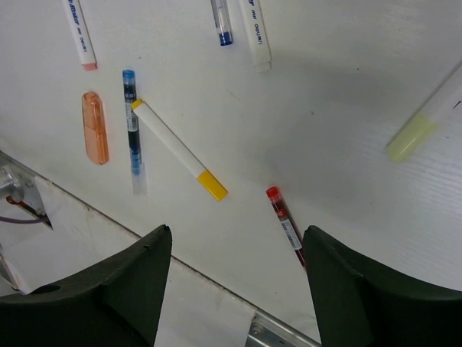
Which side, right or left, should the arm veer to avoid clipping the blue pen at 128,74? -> right
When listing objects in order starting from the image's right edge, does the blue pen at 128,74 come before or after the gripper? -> after
